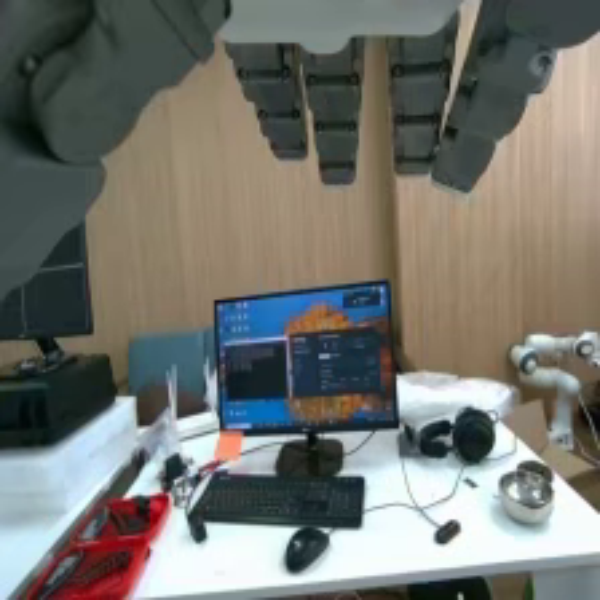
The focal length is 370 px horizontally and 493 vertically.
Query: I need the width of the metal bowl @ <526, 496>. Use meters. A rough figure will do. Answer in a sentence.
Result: The real width of the metal bowl @ <526, 496> is roughly 0.11 m.
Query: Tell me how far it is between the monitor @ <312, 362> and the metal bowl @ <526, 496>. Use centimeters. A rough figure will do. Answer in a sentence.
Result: The distance separating the monitor @ <312, 362> and the metal bowl @ <526, 496> is roughly 59 cm.
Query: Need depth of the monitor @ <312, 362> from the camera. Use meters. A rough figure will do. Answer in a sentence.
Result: The monitor @ <312, 362> is at a depth of 1.11 m.
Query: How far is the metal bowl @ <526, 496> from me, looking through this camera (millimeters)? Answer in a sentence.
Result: The metal bowl @ <526, 496> has a depth from the camera of 806 mm.
